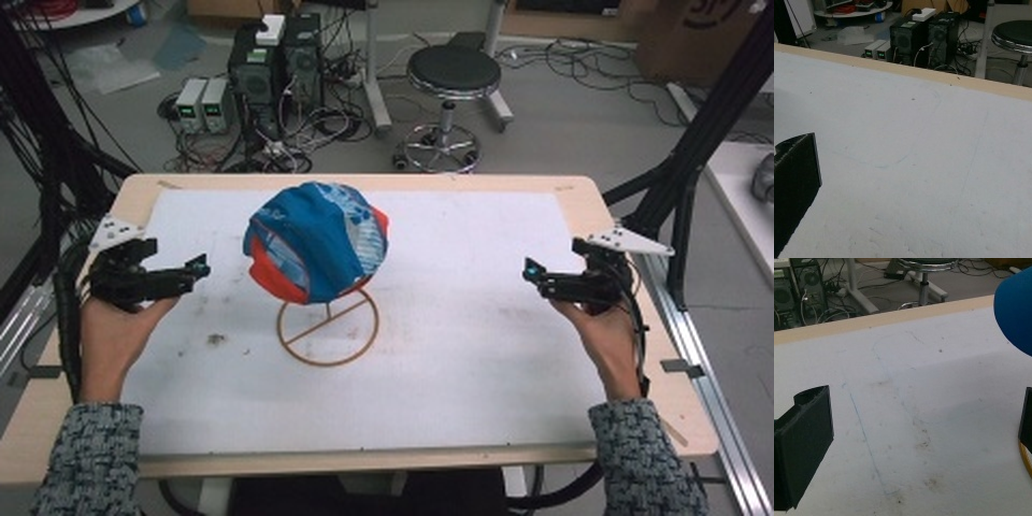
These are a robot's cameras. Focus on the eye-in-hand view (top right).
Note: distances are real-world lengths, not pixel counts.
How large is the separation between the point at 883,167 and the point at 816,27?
2.949 meters

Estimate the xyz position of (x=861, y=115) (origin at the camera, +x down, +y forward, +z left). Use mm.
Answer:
(-18, 319, 56)

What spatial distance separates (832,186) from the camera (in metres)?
0.239

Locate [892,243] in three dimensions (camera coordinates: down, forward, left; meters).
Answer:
(0.096, 0.194, 0.008)

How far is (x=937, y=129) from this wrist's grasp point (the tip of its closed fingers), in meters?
0.179

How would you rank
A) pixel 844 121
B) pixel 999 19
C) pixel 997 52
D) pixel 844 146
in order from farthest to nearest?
pixel 997 52, pixel 999 19, pixel 844 121, pixel 844 146

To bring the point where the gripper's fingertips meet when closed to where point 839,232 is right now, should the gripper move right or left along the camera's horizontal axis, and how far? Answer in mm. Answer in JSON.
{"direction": "left", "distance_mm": 65}

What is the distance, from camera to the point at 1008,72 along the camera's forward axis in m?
1.625

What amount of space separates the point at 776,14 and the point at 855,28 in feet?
5.220

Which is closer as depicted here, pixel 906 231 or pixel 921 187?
pixel 906 231

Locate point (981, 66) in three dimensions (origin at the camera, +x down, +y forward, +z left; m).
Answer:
(-0.407, 1.506, -0.505)

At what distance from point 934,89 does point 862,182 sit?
18.5 cm

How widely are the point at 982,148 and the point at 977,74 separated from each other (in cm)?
126.7

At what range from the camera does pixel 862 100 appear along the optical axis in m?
0.348

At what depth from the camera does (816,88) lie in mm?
386

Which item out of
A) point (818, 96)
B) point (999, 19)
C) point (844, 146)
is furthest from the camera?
point (999, 19)

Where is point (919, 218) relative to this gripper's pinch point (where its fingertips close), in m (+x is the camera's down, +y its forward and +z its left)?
(0.072, 0.097, -0.005)

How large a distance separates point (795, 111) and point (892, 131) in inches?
6.20

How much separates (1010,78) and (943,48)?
0.510 metres

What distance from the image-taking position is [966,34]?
2.374m

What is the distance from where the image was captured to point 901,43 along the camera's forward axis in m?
1.644

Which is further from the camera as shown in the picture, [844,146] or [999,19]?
[999,19]

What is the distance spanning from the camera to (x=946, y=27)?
63.36 inches

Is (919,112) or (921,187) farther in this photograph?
(919,112)

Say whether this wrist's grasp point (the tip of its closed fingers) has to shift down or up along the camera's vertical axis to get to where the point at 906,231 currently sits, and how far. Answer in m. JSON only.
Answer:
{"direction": "down", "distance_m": 0.080}

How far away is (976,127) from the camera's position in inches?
11.39

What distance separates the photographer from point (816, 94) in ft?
1.227
